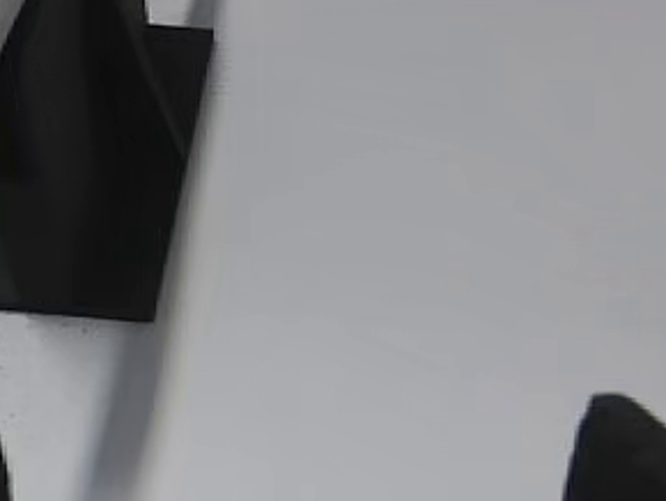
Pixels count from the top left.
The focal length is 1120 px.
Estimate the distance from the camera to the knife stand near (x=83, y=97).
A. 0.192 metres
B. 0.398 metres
B
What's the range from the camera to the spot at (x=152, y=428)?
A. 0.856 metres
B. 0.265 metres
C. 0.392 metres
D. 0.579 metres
C
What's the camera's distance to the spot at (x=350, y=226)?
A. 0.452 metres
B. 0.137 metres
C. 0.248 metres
A
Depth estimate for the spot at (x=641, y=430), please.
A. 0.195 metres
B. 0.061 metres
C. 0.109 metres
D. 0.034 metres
C
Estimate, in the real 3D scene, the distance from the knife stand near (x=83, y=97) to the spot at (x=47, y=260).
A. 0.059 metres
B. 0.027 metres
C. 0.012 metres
A
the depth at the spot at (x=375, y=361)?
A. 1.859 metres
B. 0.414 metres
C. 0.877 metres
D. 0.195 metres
B
